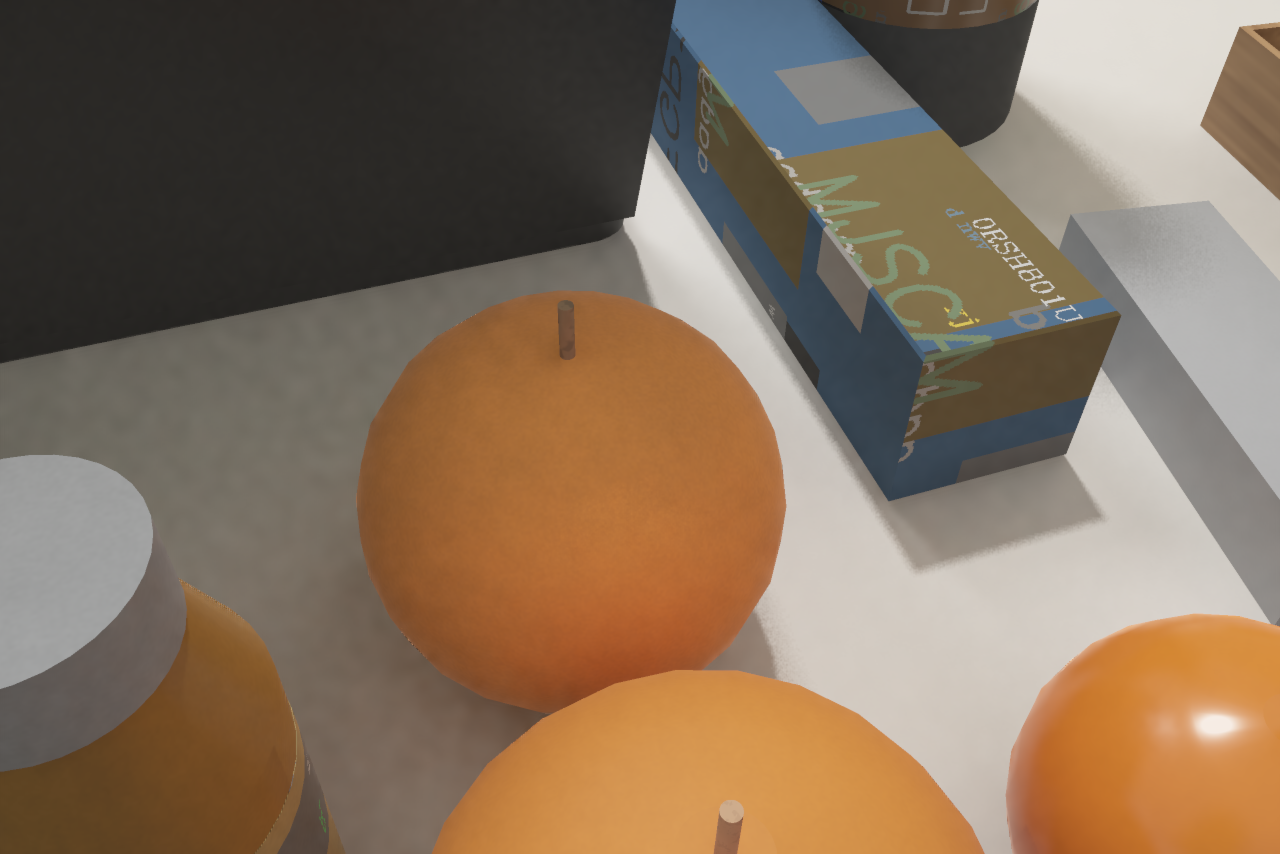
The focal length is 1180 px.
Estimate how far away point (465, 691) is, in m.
0.225
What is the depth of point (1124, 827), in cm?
15.8
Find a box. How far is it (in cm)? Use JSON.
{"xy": [877, 247], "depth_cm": 25.3}
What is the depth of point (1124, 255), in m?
0.285
